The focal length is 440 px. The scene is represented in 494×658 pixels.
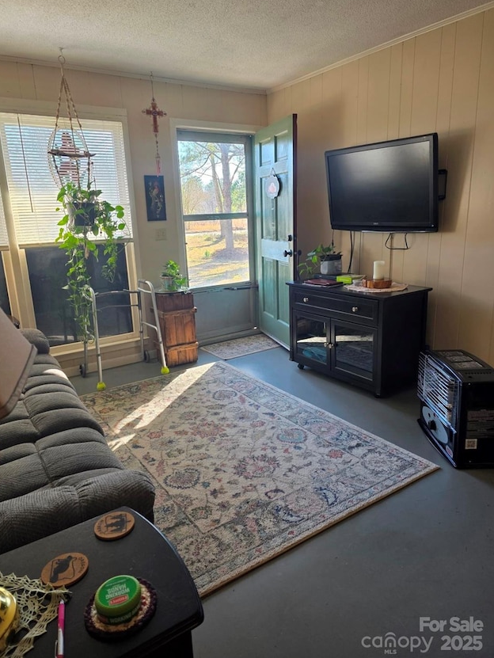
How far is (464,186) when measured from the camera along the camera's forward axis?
297 centimetres

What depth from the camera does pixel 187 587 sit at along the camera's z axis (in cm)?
90

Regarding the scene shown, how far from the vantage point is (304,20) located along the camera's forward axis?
2833 millimetres

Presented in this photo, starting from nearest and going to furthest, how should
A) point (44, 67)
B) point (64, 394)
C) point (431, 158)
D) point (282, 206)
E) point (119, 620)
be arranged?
point (119, 620), point (64, 394), point (431, 158), point (44, 67), point (282, 206)

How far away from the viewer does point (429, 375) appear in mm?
2658

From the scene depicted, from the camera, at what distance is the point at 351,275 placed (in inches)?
141

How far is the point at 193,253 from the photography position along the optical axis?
4562mm

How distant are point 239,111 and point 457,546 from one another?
4178mm

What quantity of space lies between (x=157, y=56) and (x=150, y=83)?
52 cm

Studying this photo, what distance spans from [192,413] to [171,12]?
99.0 inches

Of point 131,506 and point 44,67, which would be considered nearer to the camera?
point 131,506

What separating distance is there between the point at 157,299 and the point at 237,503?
2360mm

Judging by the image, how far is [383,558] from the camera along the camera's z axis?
175cm

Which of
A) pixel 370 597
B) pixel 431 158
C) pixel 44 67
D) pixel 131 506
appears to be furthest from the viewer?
pixel 44 67

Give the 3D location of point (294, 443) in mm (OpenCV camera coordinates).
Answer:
(278, 677, 2620)

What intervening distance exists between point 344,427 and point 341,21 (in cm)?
262

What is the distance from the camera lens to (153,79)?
12.9ft

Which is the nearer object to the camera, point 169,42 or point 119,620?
point 119,620

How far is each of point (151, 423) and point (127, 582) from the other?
7.06ft

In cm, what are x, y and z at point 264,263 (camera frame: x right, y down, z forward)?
(19, -70, 468)

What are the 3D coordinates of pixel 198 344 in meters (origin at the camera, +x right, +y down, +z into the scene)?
(-0.48, 0.15, 4.42)

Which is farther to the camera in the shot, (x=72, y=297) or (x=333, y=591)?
(x=72, y=297)

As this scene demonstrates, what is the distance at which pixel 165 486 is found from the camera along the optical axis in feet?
7.40
